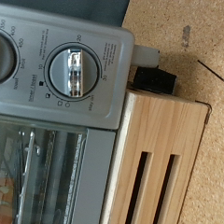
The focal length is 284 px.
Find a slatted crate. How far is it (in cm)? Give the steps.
Pixel: (157, 166)
Edges: (114, 154), (192, 172)
Size in pixels = √((192 − 114)² + (172 − 154)²) = 80 px
Real size ≈ 6.9 cm
Depth = focal length × real size ÷ size in pixels = 284 × 6.9 ÷ 80 = 24.5 cm
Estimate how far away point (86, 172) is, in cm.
22.8
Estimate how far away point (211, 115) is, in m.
0.230
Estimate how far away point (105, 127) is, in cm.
22.3
